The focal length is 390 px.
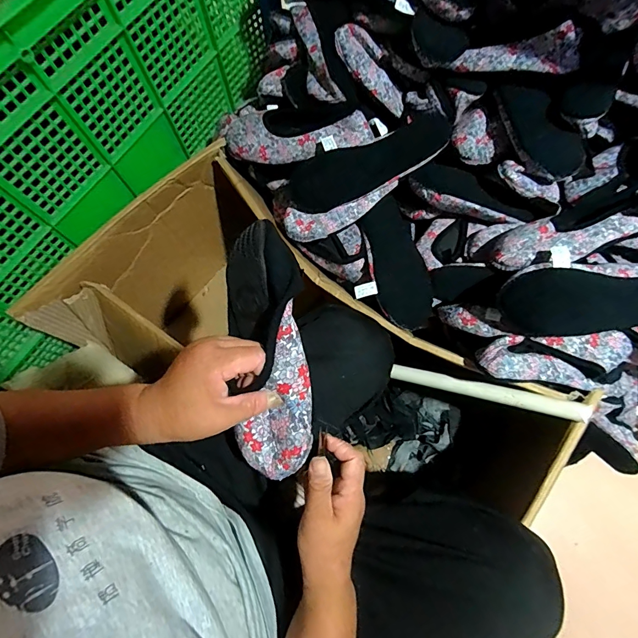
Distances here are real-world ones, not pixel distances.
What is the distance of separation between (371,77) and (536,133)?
11.08 inches

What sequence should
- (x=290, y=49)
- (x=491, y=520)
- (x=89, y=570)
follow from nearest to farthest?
(x=89, y=570) < (x=491, y=520) < (x=290, y=49)

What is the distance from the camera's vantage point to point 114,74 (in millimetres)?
605

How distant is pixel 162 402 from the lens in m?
0.323

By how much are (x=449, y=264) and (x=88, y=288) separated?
588 mm

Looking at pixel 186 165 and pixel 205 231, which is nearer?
pixel 186 165

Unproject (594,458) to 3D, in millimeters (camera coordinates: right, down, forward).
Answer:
(573, 291, 791)

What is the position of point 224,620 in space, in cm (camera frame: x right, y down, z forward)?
(-8.2, 26.1, 33.1)

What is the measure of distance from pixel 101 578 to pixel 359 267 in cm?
51.1

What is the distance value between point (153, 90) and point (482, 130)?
556mm

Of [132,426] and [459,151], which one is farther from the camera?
[459,151]

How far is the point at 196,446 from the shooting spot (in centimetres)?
41.5

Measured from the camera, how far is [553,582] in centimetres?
36.6

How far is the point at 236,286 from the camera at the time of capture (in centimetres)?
39.6

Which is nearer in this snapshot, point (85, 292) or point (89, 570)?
point (89, 570)

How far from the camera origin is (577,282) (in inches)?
20.05

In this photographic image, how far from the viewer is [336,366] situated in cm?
45.1

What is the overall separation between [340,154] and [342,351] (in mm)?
350

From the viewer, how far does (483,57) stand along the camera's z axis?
616 mm

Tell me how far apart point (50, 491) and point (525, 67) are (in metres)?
0.786

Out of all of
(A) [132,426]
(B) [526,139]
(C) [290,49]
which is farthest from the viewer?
(C) [290,49]

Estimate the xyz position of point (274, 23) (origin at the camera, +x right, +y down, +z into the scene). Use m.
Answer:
(-0.079, -0.524, 0.712)

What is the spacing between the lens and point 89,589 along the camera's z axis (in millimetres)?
237
